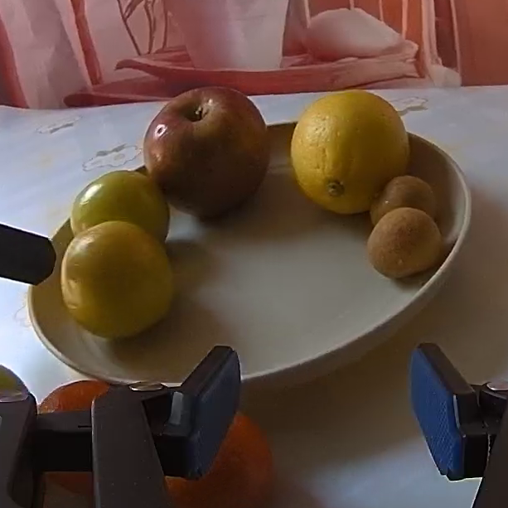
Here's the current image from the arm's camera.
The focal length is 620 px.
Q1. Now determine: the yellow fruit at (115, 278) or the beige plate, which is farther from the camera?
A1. The beige plate

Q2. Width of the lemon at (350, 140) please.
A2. Approximately 5.5cm

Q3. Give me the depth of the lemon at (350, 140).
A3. Approximately 26.1cm

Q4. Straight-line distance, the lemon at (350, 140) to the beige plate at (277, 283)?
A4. Approximately 6.7cm

